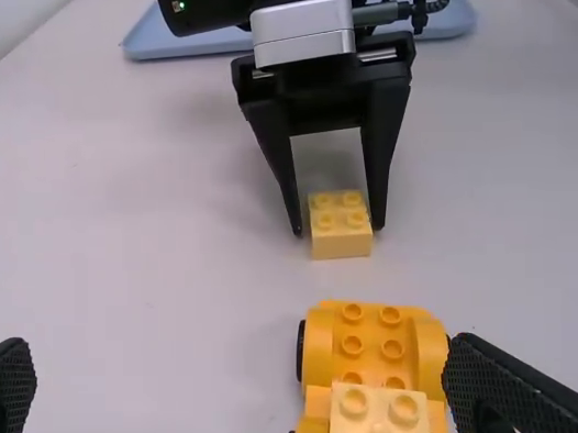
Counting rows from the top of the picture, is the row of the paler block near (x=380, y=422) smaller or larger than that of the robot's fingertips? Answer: larger
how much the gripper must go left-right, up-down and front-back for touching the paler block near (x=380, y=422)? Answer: 4.6 cm right, 5.3 cm down, 2.4 cm forward
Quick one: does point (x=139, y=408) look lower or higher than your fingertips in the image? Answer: lower
